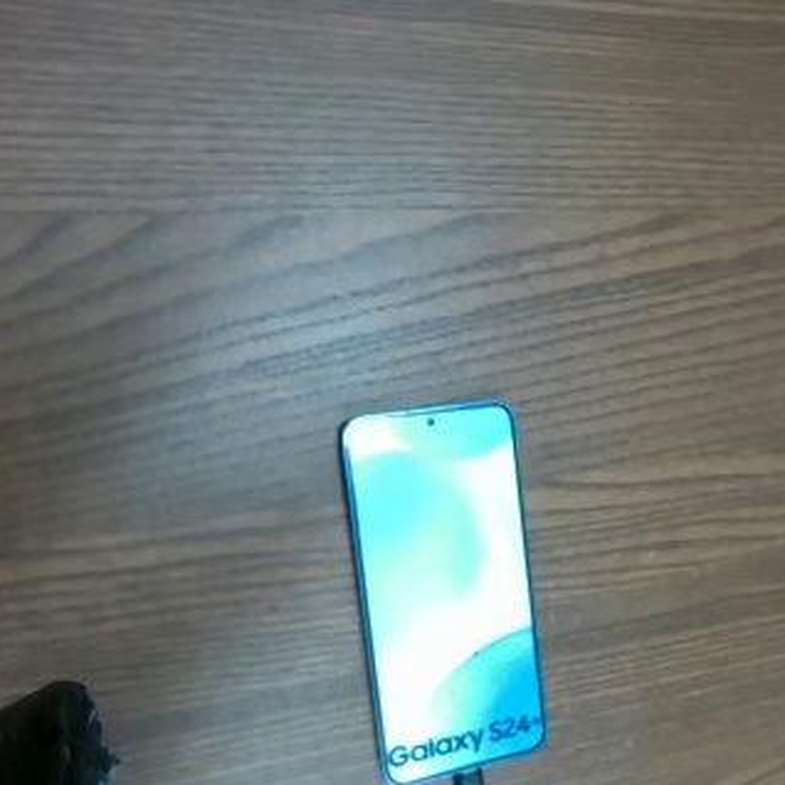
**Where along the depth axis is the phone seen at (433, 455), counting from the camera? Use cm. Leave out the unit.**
33.8

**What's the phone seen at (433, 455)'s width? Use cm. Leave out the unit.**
7.4

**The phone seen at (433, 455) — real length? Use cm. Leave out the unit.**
15.7

